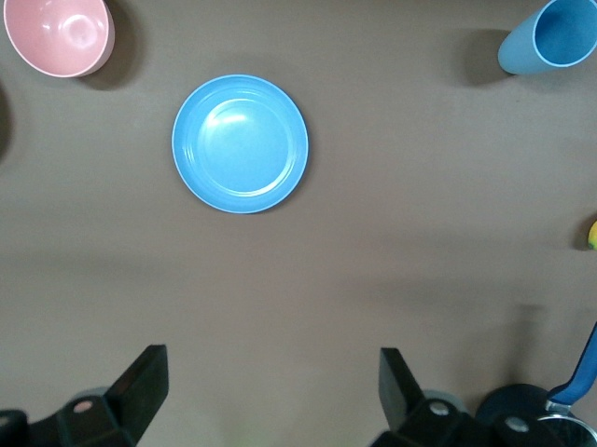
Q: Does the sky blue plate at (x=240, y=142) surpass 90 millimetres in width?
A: yep
